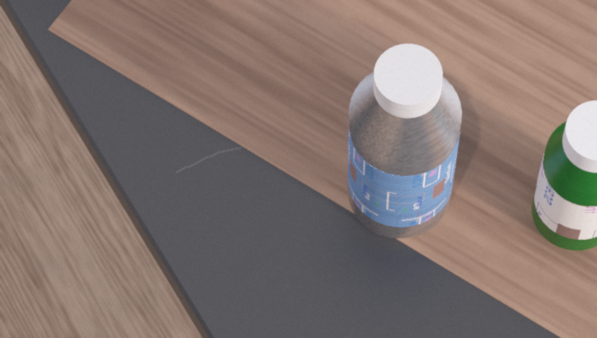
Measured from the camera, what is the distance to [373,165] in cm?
82.5

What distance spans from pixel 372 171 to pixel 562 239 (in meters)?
0.112

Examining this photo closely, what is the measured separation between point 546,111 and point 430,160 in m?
0.128

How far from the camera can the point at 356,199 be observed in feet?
2.885

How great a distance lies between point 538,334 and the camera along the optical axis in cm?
87.3

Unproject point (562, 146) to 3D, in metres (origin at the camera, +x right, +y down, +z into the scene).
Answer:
(0.121, -0.010, 0.827)

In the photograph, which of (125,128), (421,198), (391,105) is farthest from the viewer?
(125,128)

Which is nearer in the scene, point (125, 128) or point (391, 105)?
point (391, 105)

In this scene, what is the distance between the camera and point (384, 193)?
848 millimetres

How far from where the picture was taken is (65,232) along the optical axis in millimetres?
1752

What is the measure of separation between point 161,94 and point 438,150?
0.589 ft

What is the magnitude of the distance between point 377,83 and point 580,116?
98mm

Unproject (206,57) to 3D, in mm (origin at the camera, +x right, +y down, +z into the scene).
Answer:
(-48, -58, 938)

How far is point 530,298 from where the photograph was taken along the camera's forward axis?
2.886 ft

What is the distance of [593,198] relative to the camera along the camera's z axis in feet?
2.724

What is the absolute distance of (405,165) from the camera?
0.814m

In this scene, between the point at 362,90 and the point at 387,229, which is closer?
the point at 362,90
